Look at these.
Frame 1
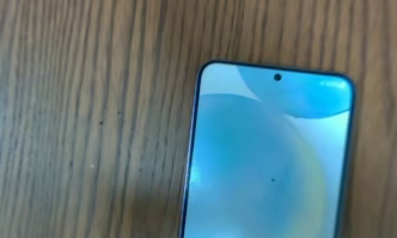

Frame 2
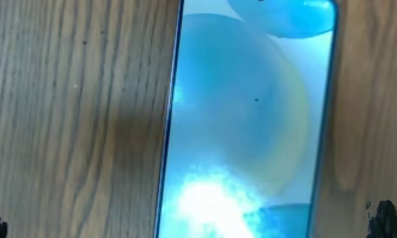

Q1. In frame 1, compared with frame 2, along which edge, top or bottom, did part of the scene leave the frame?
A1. bottom

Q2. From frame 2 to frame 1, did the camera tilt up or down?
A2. up

